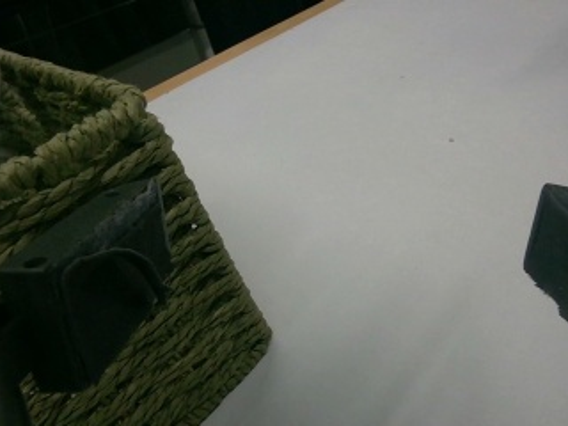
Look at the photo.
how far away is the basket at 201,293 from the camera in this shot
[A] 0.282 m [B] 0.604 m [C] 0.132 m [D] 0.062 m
[C] 0.132 m

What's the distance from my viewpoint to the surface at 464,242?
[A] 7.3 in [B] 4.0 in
[A] 7.3 in

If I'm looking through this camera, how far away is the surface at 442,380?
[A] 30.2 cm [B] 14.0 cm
[B] 14.0 cm

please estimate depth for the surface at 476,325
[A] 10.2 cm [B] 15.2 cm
[B] 15.2 cm

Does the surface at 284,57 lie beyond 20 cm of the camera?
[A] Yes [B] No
[A] Yes

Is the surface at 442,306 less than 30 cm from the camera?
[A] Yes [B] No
[A] Yes

